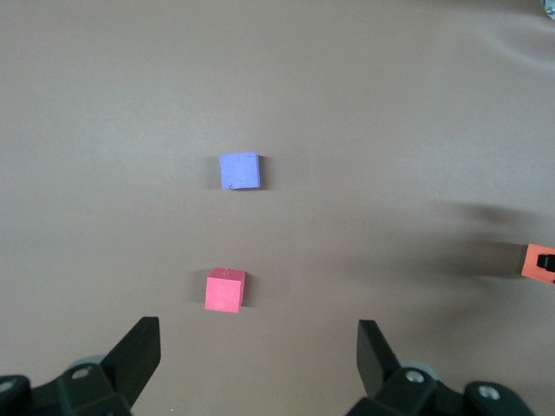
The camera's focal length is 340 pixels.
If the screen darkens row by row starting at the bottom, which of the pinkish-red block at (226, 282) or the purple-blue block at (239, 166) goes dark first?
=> the pinkish-red block
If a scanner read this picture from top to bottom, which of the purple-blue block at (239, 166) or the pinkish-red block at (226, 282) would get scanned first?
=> the purple-blue block
